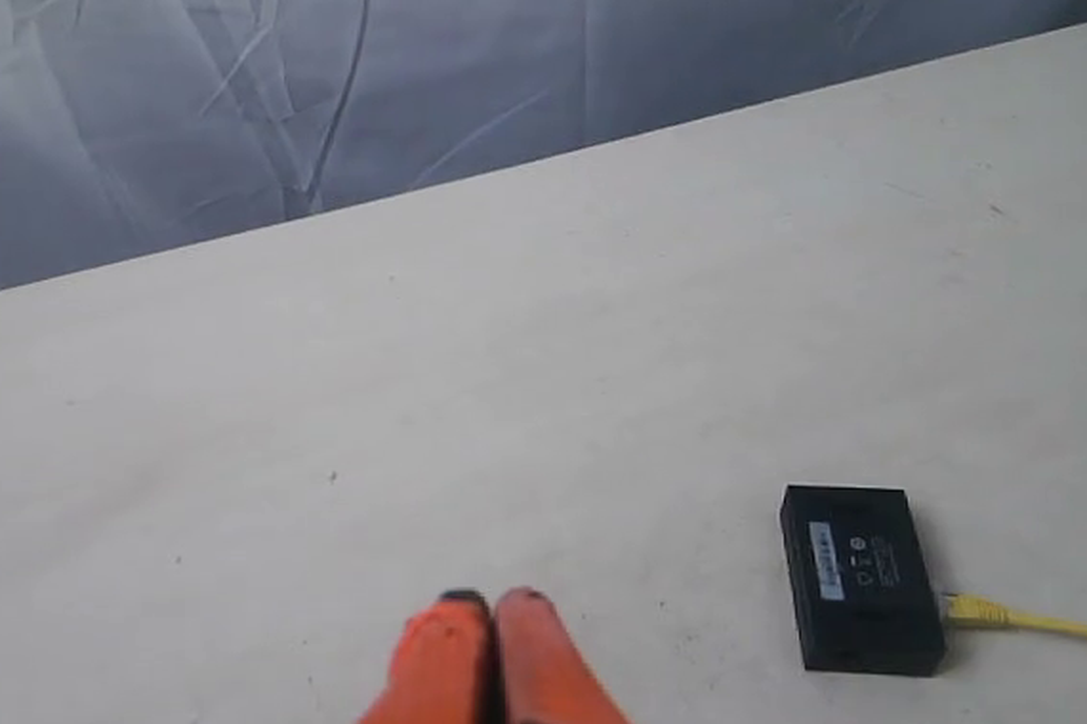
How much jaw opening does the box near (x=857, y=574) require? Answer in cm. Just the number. 5.7
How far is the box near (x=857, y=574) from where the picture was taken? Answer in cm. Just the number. 40.5
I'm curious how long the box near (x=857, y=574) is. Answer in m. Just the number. 0.084
